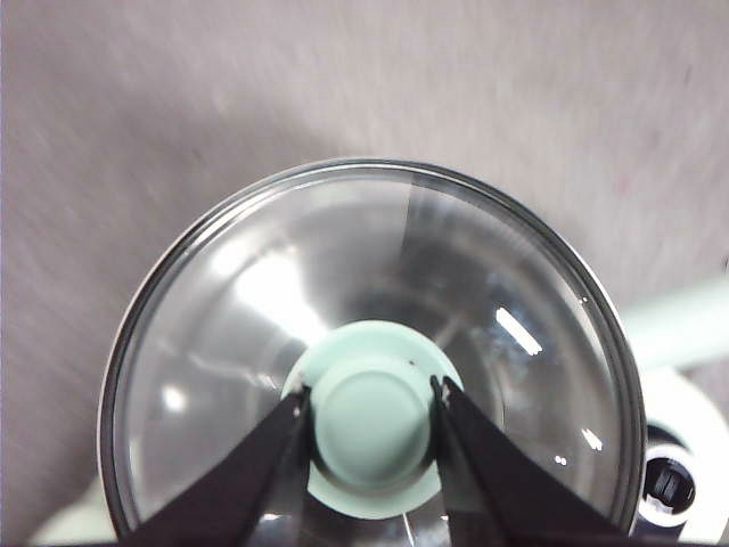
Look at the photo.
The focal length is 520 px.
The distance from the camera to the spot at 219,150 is 34.0 cm.
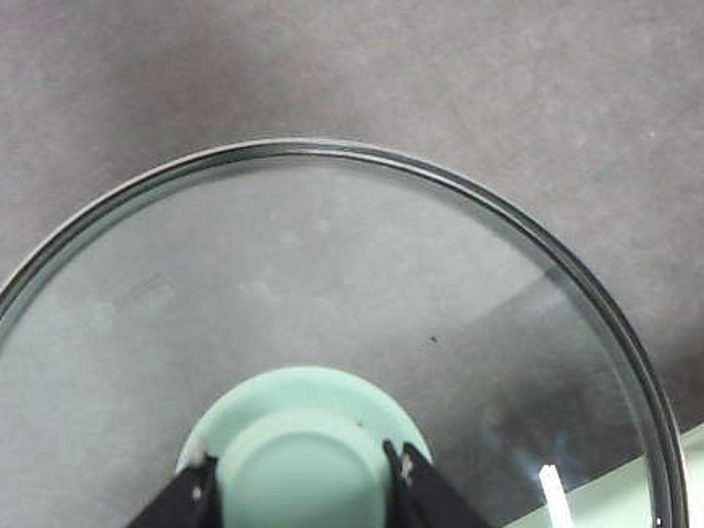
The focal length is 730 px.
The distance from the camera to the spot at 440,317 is 35.7 cm.
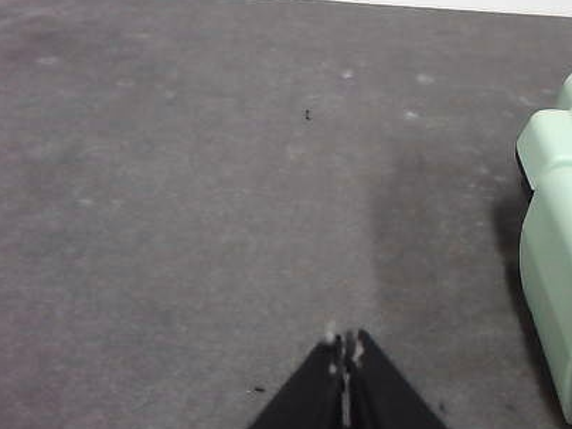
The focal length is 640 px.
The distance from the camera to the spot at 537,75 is 52.6 cm.
